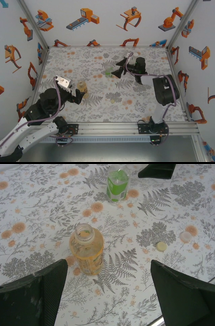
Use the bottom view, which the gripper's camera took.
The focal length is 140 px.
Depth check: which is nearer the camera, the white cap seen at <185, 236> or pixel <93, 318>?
Pixel <93, 318>
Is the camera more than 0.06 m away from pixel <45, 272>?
Yes
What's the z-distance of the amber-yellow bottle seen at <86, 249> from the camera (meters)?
Approximately 0.228 m
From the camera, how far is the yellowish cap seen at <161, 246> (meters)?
Approximately 0.421 m
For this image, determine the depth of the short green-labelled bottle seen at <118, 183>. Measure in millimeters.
Approximately 395 mm
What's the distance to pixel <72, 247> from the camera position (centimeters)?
Approximately 24.2 cm
